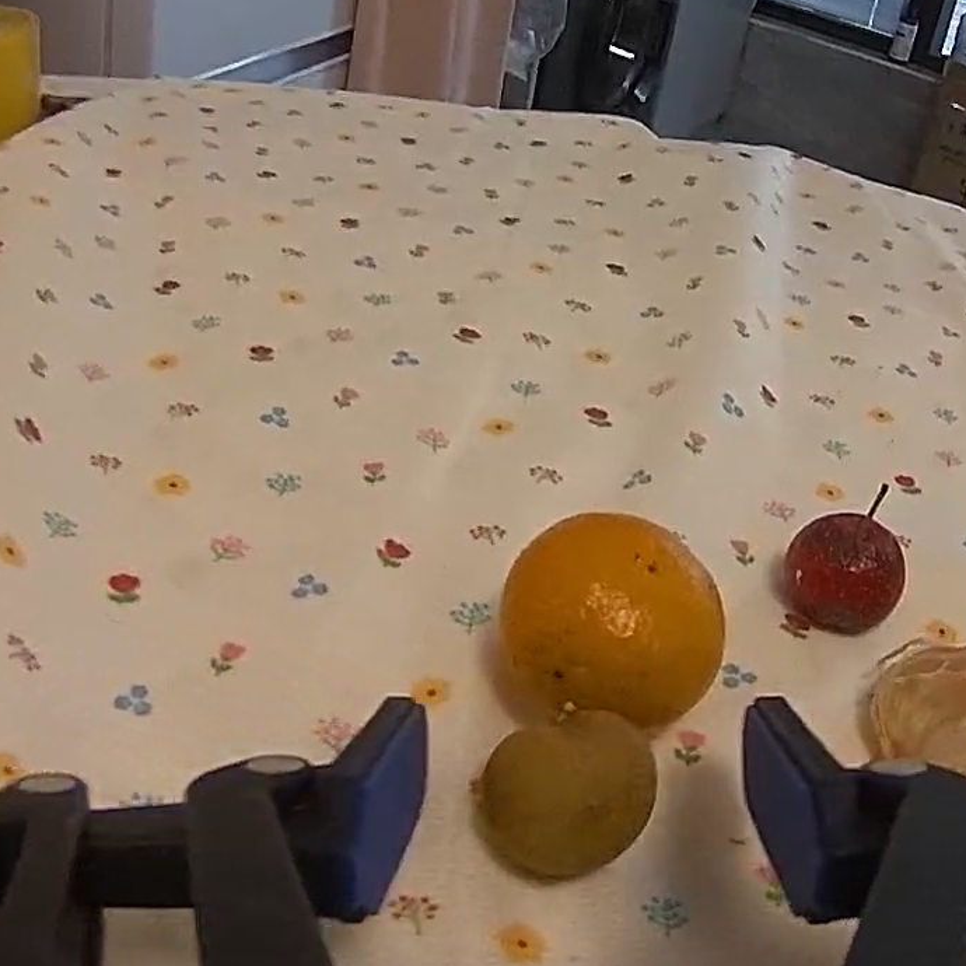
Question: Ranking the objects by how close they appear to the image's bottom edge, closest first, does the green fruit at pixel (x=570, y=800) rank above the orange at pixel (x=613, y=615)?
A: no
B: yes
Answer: B

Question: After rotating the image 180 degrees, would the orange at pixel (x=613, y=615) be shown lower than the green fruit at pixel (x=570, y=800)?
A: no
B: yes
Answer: B

